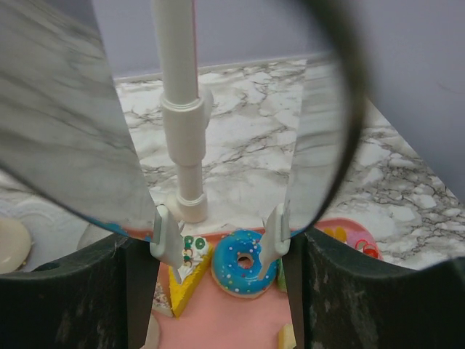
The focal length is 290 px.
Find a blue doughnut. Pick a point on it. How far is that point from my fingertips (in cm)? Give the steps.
Where the fingertips would meet: at (223, 214), depth ≈ 14.9 cm
Blue doughnut: at (237, 280), depth ≈ 27.4 cm
Forward = object depth − fingertip depth = 27.4 − 14.9 = 12.5 cm
Right of the fingertips ≈ 0.9 cm
Down from the fingertips ≈ 8.0 cm
Distance = √(forward² + right² + down²) = √(12.5² + 0.9² + 8.0²) = 14.9 cm
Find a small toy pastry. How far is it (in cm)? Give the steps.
Position in the image: (197, 252)
Edge pixels: (171, 302), (203, 238)
Apparent size = √((203 − 171)² + (302 − 238)²) = 72 px
Actual size ≈ 6.6 cm
Depth = focal length × actual size ÷ apparent size = 290 × 6.6 ÷ 72 = 26.6 cm
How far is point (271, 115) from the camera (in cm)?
47.4
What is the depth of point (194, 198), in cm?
30.2
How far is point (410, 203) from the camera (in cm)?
37.0
